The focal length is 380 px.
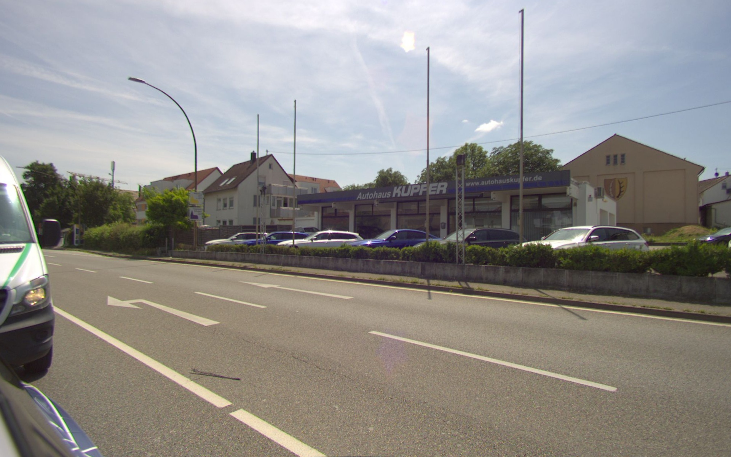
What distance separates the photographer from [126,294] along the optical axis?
9647 mm

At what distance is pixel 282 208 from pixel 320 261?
35416 mm

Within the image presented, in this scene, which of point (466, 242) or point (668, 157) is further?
point (668, 157)

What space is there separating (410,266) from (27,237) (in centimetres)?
925

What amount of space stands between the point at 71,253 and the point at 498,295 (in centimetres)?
4992

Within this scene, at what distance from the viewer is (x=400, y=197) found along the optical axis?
24003 mm

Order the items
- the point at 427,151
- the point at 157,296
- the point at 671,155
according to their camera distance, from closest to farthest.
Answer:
the point at 157,296 < the point at 427,151 < the point at 671,155

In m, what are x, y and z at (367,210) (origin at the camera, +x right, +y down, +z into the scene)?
(0.63, -1.28, 29.30)

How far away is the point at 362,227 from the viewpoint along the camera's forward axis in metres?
37.1

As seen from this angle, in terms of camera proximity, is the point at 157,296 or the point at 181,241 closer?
the point at 157,296

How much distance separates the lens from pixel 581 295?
7.83 m

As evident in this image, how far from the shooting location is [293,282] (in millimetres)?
11821

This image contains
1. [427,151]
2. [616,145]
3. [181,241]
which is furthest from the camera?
[616,145]

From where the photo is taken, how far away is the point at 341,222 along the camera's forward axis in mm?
34539

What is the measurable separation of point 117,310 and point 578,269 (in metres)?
9.89

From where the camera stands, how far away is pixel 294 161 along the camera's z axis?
55.8 feet

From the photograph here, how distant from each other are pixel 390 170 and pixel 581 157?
2537 centimetres

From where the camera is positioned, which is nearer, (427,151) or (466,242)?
(466,242)

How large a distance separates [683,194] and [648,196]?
3107mm

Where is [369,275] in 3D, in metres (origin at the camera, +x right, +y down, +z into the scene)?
(0.33, 1.52, 12.37)

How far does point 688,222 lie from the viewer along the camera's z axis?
139 feet

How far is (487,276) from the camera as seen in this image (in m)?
9.98

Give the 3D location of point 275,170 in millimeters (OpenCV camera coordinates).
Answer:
(-11318, -7370, 50822)
